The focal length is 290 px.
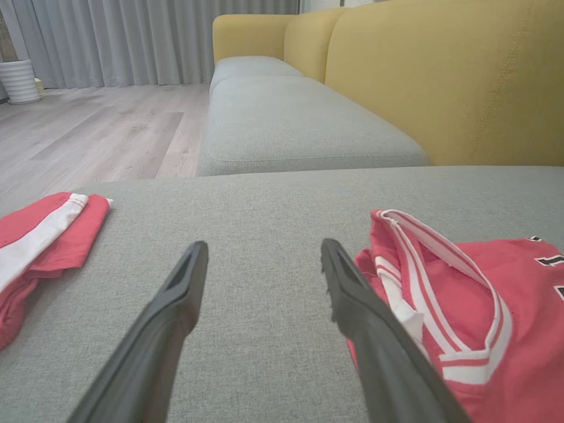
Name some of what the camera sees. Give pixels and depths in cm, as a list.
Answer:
- white ribbed pot [17,80]: 244.3 cm

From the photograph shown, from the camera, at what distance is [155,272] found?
27.2 centimetres

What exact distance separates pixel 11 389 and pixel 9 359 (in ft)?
0.093

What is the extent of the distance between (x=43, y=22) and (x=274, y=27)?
100.45 inches

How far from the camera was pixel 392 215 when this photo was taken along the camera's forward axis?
0.248 meters

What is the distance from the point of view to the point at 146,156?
1.497m

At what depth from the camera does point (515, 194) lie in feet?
1.405

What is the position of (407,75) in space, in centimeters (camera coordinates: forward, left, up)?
(86.7, -36.4, 39.6)

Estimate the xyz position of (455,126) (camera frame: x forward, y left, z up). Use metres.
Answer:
(0.699, -0.404, 0.199)

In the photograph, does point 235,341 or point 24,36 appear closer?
point 235,341

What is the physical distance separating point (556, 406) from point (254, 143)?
0.620 metres

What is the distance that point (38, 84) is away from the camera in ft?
8.858

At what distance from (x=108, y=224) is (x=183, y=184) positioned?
13.7 centimetres

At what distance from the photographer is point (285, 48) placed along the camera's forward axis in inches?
97.77

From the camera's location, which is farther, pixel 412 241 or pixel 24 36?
pixel 24 36

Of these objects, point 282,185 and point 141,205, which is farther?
point 282,185

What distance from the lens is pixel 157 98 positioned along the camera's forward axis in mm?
2714

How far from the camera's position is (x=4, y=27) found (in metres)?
2.322
